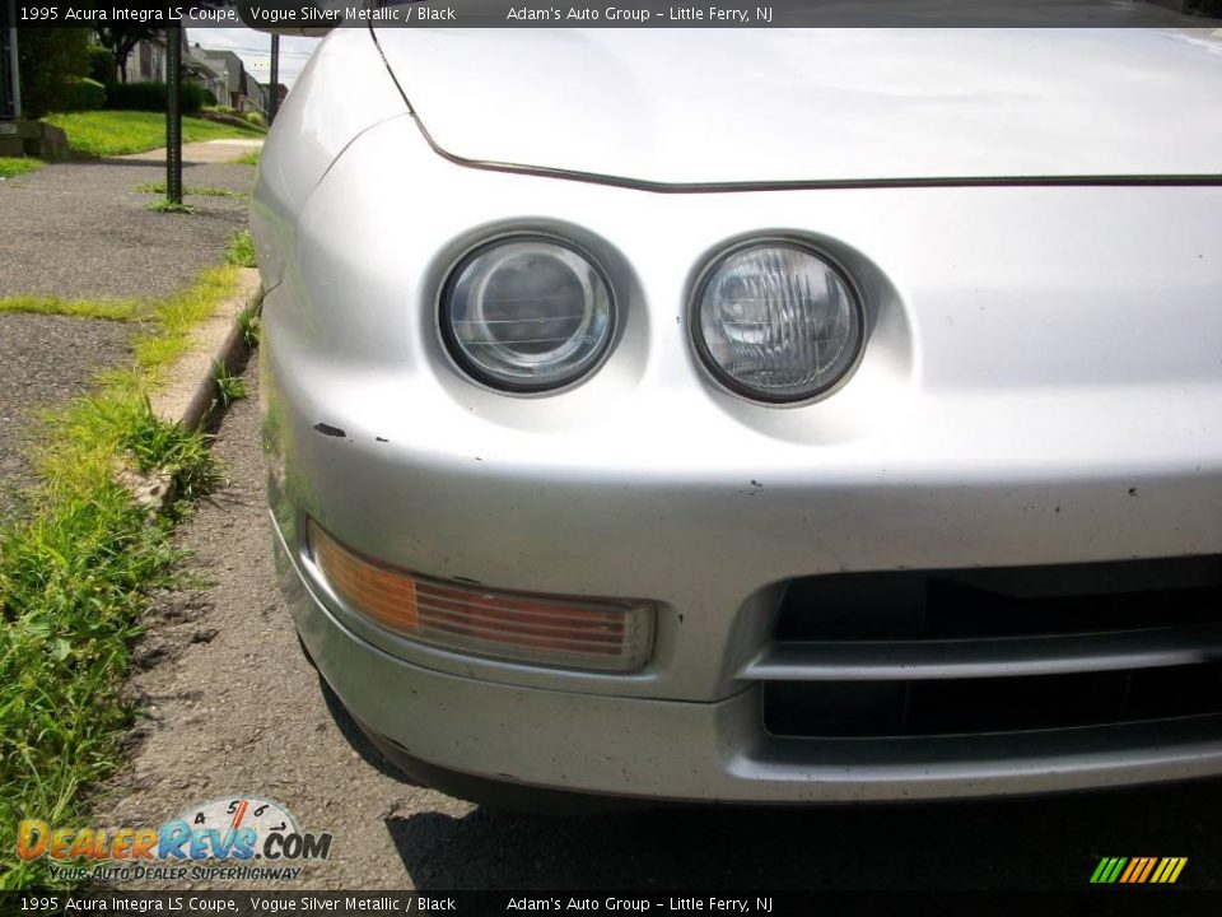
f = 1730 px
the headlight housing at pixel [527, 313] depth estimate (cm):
123
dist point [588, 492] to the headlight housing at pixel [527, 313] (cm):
14
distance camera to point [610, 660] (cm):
122
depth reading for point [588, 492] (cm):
120
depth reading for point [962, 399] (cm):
121
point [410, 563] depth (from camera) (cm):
122
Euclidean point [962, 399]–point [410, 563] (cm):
41
